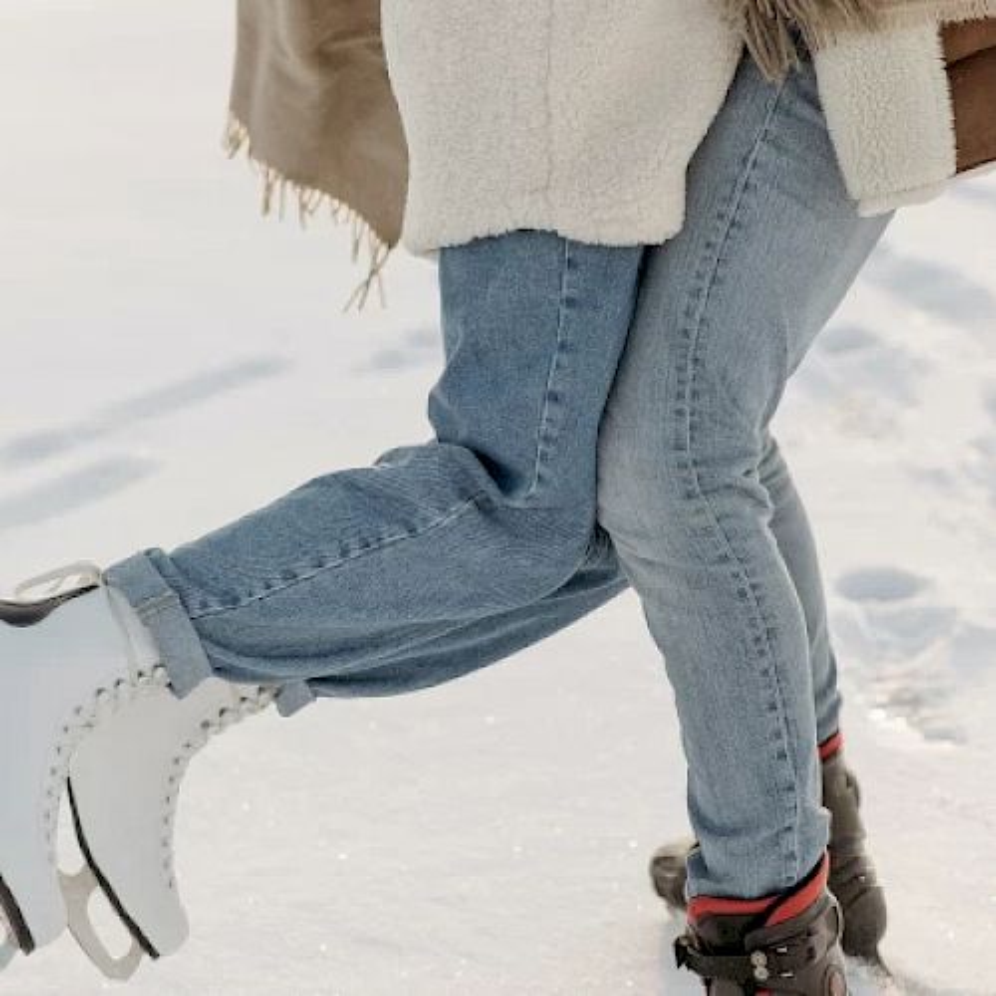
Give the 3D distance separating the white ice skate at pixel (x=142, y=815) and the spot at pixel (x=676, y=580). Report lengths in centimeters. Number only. 55.1
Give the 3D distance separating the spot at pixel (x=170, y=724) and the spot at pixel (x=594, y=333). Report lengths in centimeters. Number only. 55.3
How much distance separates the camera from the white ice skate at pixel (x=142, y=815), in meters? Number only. 2.779
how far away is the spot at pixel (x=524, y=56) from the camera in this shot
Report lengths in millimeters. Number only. 2567
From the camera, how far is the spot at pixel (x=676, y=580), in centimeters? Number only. 264.2
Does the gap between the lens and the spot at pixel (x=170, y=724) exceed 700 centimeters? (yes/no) No.
